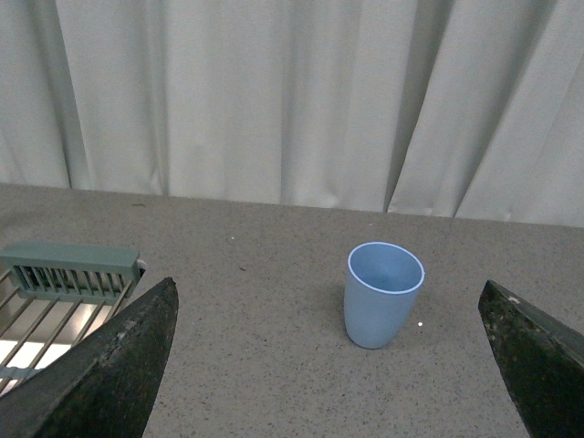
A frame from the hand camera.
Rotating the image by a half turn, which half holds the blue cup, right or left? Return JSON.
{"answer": "left"}
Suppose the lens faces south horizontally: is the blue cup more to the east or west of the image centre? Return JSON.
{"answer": "west"}
